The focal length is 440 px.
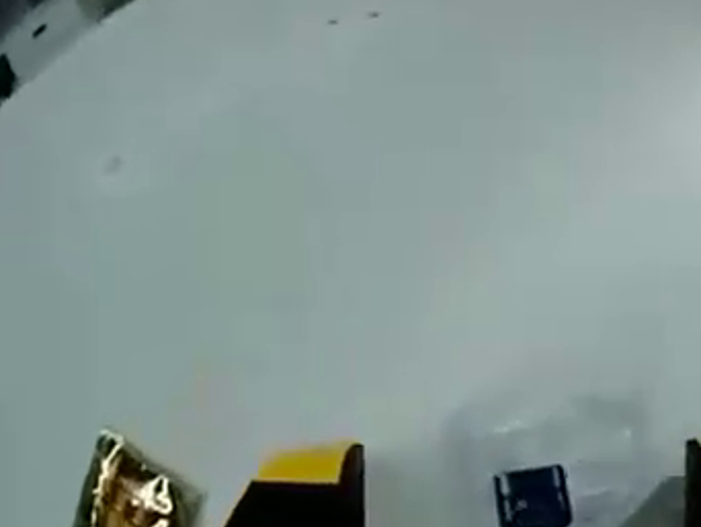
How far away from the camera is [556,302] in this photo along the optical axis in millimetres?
154

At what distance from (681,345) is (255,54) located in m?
0.355

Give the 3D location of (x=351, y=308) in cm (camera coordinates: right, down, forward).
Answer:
(0.0, 1.8, 17.5)

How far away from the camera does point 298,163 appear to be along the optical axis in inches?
9.15

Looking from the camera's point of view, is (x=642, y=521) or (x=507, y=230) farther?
(x=507, y=230)

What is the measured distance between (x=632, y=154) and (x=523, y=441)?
0.160 m

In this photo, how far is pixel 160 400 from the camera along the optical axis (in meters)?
0.173

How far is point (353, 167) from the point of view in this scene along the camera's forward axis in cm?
22.0

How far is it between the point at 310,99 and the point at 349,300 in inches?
5.95

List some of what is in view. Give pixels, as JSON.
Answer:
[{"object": "small clear sachet", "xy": [531, 487]}]

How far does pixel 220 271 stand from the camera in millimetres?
203

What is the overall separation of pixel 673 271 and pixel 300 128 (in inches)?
8.41

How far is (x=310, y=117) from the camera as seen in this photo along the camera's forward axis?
0.834ft

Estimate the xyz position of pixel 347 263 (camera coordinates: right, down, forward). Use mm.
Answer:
(-1, 0, 187)

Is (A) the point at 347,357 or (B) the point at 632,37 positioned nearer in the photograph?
(A) the point at 347,357

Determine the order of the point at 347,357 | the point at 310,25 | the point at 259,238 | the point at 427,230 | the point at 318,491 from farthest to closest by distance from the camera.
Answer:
the point at 310,25
the point at 259,238
the point at 427,230
the point at 347,357
the point at 318,491

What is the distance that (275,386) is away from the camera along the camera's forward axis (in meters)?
0.164

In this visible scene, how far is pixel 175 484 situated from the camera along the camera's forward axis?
0.151 metres
